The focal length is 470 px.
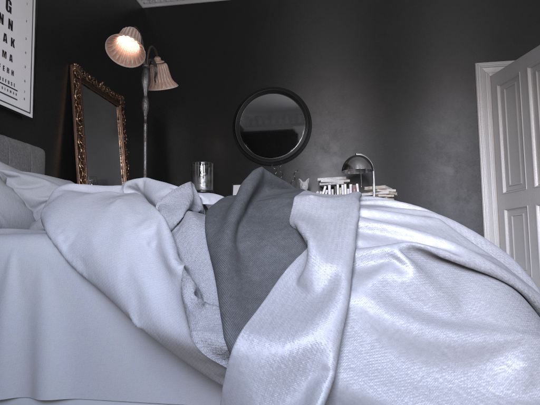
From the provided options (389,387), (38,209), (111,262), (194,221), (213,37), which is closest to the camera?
(389,387)

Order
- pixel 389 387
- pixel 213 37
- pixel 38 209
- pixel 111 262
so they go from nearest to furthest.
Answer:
1. pixel 389 387
2. pixel 111 262
3. pixel 38 209
4. pixel 213 37

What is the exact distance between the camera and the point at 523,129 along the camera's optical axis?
4596 mm

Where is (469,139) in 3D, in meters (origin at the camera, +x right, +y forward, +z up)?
(2.18, 5.12, 0.79)

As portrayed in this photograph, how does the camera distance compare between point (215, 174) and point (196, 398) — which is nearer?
point (196, 398)

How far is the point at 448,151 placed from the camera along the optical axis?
16.9 feet

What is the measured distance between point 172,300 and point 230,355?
0.25 meters

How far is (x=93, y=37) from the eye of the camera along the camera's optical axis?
458cm

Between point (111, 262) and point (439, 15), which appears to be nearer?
point (111, 262)

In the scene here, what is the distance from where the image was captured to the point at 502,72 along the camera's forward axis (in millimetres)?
4916

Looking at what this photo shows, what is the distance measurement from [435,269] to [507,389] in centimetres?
32

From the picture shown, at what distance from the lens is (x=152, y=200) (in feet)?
5.75

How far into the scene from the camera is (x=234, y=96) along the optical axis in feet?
18.2

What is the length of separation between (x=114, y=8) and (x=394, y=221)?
4724mm

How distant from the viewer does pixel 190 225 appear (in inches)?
58.9

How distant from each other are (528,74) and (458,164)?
1096mm

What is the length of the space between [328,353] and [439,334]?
276mm

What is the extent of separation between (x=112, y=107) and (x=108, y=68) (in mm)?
410

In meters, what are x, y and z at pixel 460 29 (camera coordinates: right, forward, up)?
(2.13, 5.22, 2.03)

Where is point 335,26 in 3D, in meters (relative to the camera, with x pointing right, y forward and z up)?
(0.76, 5.43, 2.16)

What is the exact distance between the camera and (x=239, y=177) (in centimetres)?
545

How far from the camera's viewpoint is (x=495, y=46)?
16.9 ft
